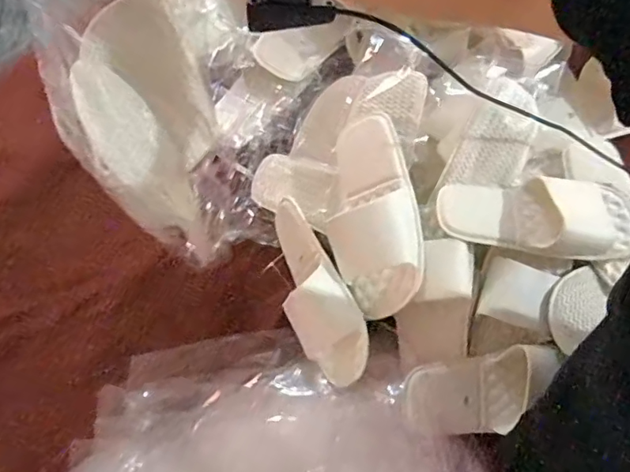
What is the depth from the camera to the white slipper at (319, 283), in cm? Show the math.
Edge pixels: (275, 216), (364, 369)
Real size across the line of sight ≈ 21.6 cm
Size in pixels = √((364 − 275)² + (369 − 216)²) = 177 px
Focal length ≈ 520 px
Depth = focal length × real size ÷ size in pixels = 520 × 21.6 ÷ 177 = 63.5 cm
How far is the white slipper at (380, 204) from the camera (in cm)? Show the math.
Edge pixels: (348, 125), (395, 313)
Real size across the line of sight ≈ 23.8 cm
Size in pixels = √((395 − 348)² + (313 − 125)²) = 194 px
Depth = focal length × real size ÷ size in pixels = 520 × 23.8 ÷ 194 = 63.8 cm
